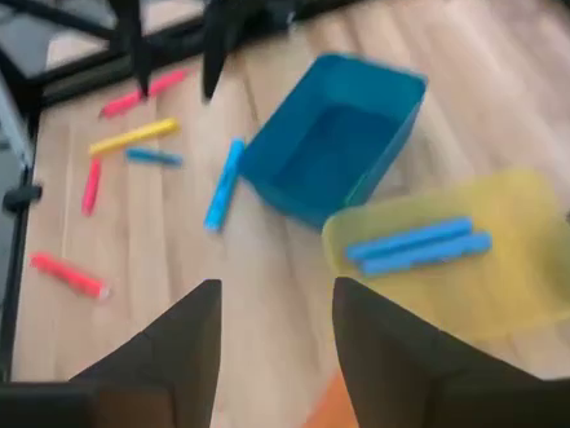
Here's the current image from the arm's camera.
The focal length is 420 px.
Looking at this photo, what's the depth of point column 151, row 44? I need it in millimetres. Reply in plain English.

Relative to the camera, point column 151, row 44 sits at a depth of 603 millimetres.

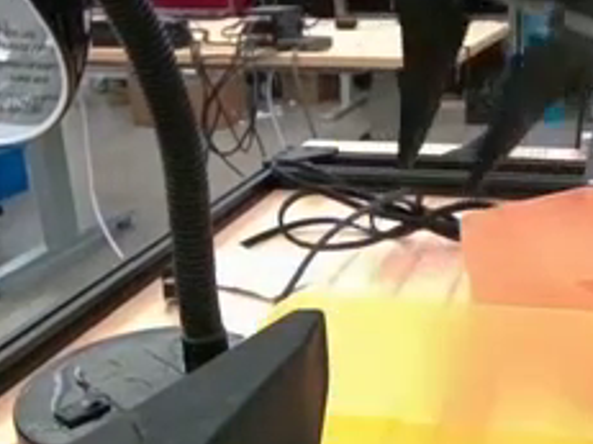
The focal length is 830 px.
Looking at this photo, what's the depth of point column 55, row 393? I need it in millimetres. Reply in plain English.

Relative to the camera, point column 55, row 393 sits at a depth of 443 millimetres.

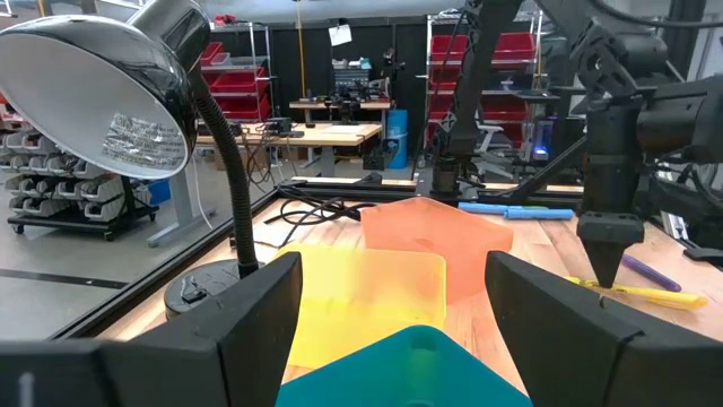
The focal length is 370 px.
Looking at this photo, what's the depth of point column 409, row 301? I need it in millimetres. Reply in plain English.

Relative to the camera, point column 409, row 301 sits at a depth of 422 millimetres.

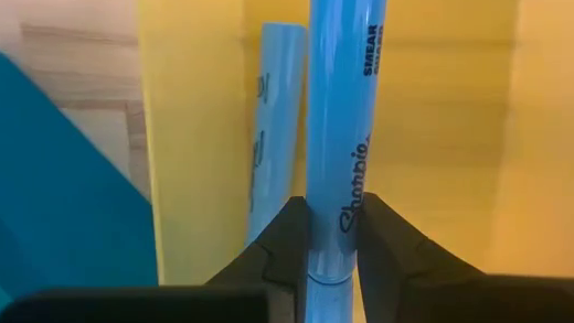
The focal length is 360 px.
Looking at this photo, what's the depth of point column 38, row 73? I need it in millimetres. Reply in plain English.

Relative to the camera, point column 38, row 73 sits at a depth of 174 millimetres.

